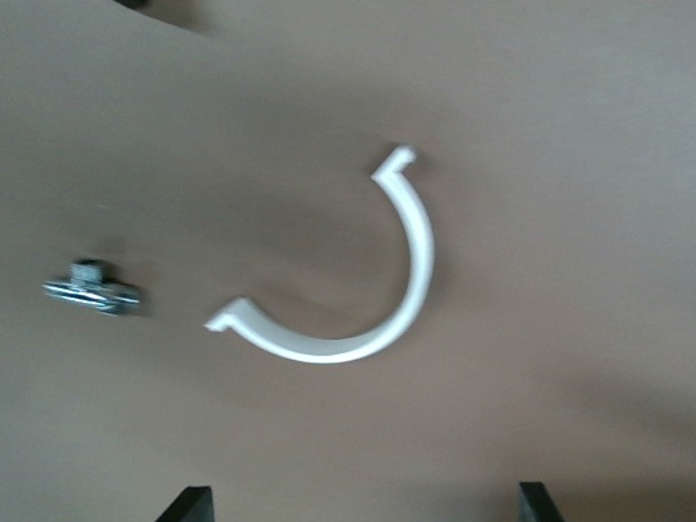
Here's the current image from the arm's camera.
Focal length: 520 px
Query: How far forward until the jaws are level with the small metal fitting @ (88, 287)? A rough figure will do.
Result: 23 centimetres
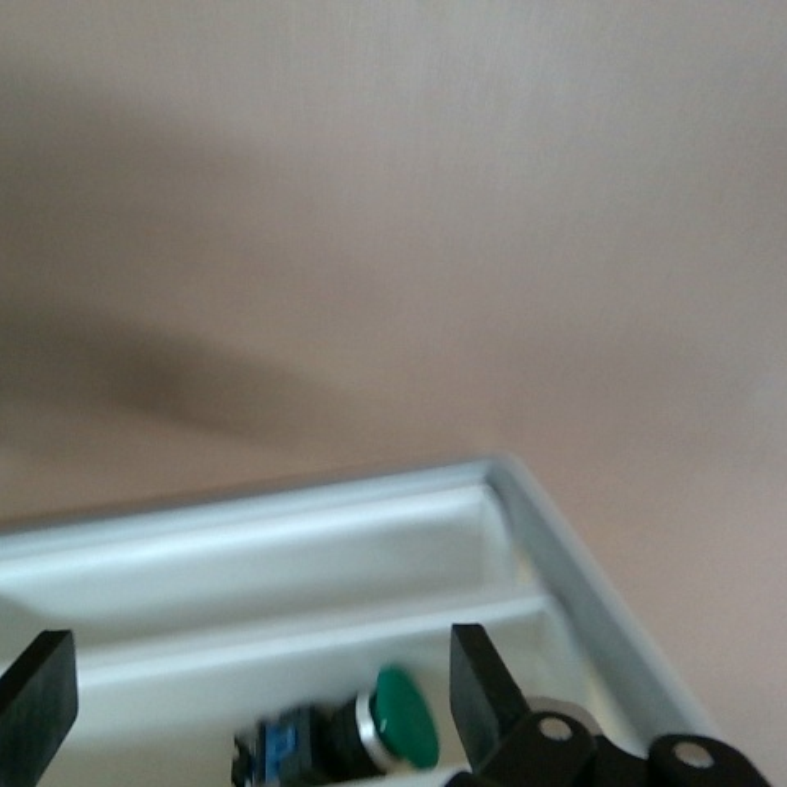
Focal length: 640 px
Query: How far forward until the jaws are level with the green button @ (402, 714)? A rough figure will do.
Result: 6 centimetres
